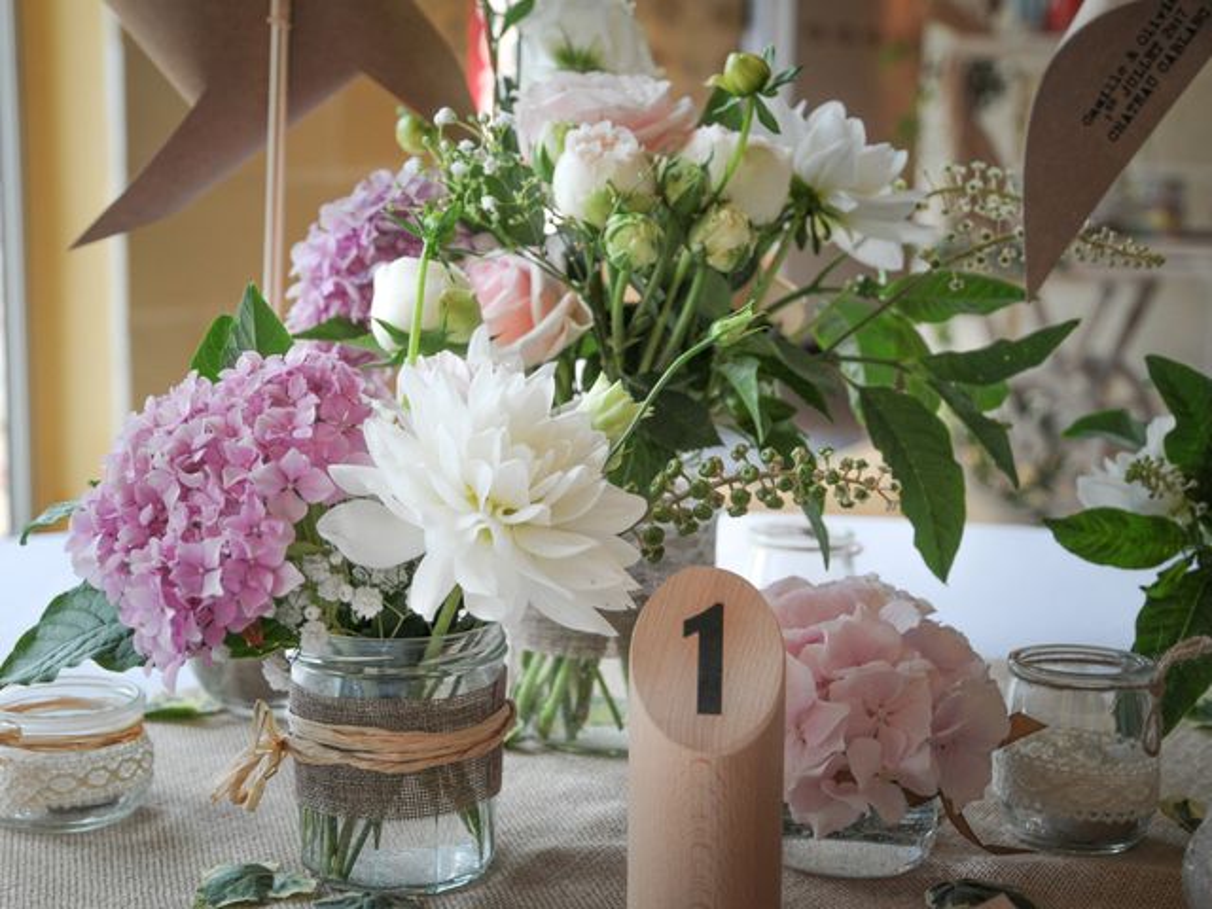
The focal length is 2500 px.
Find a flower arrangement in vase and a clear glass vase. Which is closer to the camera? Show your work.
Flower arrangement in vase: pixel (1156, 523), depth ≈ 121.6 cm
Clear glass vase: pixel (411, 803), depth ≈ 102.2 cm
Comparison: 102.2 < 121.6
Answer: clear glass vase
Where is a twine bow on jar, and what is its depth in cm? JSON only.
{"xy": [351, 750], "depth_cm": 101.1}
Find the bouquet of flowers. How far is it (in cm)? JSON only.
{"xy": [879, 705], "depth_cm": 104.0}
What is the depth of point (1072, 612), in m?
1.56
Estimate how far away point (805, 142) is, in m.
1.16
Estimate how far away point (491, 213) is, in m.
1.11
